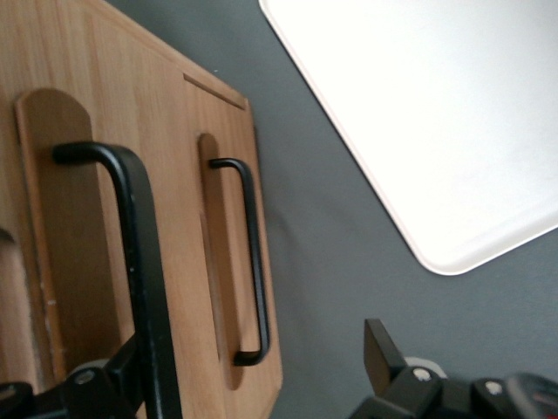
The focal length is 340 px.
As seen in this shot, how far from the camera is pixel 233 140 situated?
317mm

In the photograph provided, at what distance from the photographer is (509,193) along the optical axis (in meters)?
0.33

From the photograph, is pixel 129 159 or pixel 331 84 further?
pixel 331 84

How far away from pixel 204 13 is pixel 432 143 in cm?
29.8

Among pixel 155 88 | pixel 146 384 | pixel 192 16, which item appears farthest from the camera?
pixel 192 16

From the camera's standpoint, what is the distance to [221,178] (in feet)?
0.91

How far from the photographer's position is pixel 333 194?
0.37 meters

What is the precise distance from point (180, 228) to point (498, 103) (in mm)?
320

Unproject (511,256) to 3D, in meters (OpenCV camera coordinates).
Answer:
(0.230, 0.046, 0.335)

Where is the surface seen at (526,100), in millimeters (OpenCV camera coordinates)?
(234, -105, 320)

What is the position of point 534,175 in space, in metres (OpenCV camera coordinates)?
(0.245, -0.034, 0.324)

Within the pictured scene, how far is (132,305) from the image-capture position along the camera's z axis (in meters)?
0.12

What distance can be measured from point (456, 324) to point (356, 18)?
1.114ft

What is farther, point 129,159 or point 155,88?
point 155,88

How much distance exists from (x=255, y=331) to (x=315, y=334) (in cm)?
11.4

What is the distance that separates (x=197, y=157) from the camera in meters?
0.24

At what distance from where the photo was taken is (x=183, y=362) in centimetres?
19.6

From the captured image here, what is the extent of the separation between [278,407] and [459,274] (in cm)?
26.6

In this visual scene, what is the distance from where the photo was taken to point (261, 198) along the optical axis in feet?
1.27

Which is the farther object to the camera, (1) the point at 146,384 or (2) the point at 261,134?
(2) the point at 261,134

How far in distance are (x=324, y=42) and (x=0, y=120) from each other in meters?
0.32

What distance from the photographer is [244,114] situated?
360 millimetres

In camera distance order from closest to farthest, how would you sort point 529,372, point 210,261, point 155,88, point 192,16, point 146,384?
point 146,384
point 155,88
point 210,261
point 529,372
point 192,16
